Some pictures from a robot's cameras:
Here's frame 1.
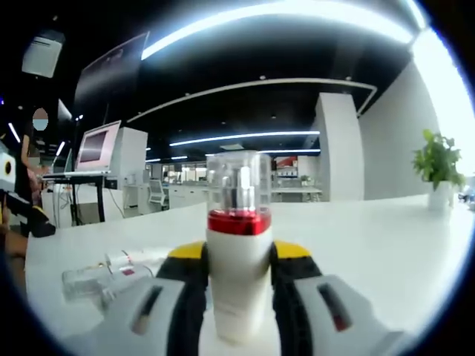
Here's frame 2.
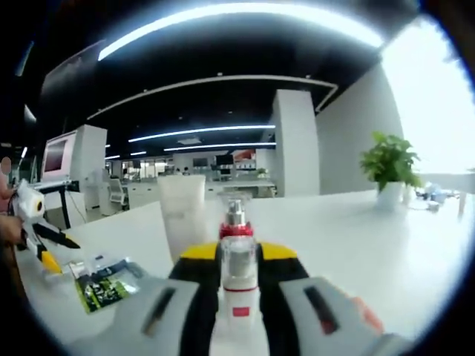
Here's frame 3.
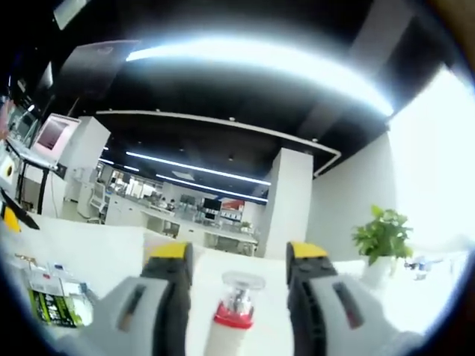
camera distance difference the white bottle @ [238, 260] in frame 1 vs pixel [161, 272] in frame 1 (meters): 0.02
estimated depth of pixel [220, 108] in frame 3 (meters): 2.44
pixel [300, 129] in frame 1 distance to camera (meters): 4.07
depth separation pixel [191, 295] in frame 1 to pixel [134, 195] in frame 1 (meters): 3.62
